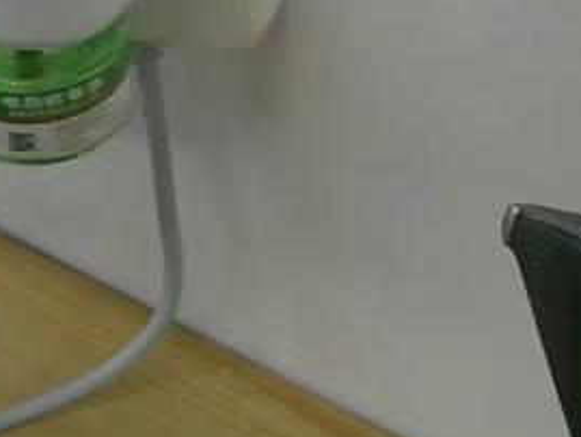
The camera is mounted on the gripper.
<question>How much distance separates the camera from the surface at x=275, y=68? Reply in plain English.</question>
<answer>From the lens, the surface at x=275, y=68 is about 265mm away.</answer>
<question>How much distance separates the camera from the surface at x=333, y=83? Reply in plain English.</question>
<answer>From the lens, the surface at x=333, y=83 is about 260mm away.</answer>
<question>How much distance separates the camera from the surface at x=312, y=349? Reply in plain English.</question>
<answer>From the lens, the surface at x=312, y=349 is about 353mm away.</answer>
<question>How much distance separates the camera from the surface at x=478, y=1? Reply in plain English.</question>
<answer>From the lens, the surface at x=478, y=1 is about 222mm away.</answer>
<question>How much distance separates the camera from the surface at x=394, y=133? Reply in plain English.</question>
<answer>From the lens, the surface at x=394, y=133 is about 262mm away.</answer>
<question>How much distance separates the camera from the surface at x=383, y=50? Reply in plain English.</question>
<answer>From the lens, the surface at x=383, y=50 is about 244mm away.</answer>
<question>quick q: the surface at x=221, y=381 under 190mm from the cam?</question>
<answer>no</answer>
<question>In three-dimensional space, how far apart are the surface at x=312, y=349 and the surface at x=275, y=68? Reply in plain English.</question>
<answer>Straight-line distance, the surface at x=312, y=349 to the surface at x=275, y=68: 133mm.</answer>
